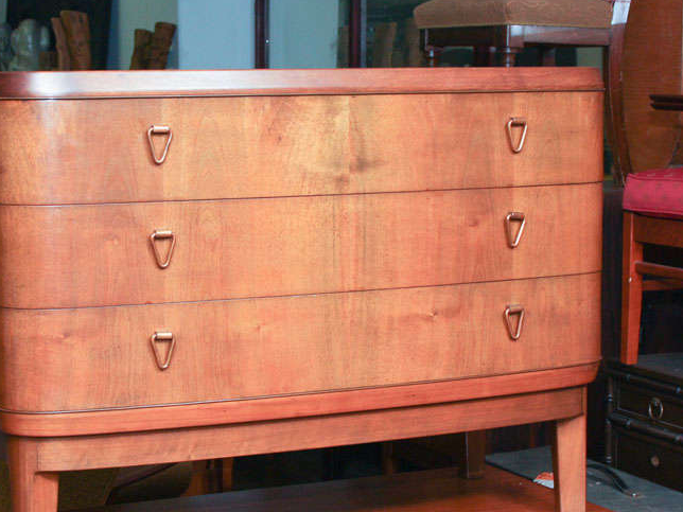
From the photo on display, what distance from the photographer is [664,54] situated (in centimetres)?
387

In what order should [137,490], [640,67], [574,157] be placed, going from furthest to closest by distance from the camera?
[640,67], [137,490], [574,157]

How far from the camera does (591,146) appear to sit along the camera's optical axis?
211 cm

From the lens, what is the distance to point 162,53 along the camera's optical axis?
328 inches

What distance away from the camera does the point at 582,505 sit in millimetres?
2238

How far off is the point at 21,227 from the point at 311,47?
6216 mm

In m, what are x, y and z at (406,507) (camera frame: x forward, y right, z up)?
(2.30, 0.12, -0.47)

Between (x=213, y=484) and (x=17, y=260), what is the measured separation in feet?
6.87

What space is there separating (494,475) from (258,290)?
0.89 m

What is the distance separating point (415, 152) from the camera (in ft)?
6.36

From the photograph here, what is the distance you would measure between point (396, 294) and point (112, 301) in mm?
459

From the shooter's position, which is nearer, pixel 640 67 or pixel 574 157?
pixel 574 157

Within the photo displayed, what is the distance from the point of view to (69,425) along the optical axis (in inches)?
69.5

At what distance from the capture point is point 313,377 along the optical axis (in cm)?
190

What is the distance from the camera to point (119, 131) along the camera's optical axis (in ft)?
5.73

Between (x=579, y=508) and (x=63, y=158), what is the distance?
3.76ft

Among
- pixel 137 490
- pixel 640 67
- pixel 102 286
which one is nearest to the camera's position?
pixel 102 286

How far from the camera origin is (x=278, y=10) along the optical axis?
818 cm

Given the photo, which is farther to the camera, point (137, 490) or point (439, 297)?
point (137, 490)

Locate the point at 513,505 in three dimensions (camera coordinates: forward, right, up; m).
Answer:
(2.31, 0.33, -0.47)

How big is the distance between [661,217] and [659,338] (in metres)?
0.56

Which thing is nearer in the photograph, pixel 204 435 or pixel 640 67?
pixel 204 435

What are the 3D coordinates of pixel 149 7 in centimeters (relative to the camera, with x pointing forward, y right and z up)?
(887, -141, 182)
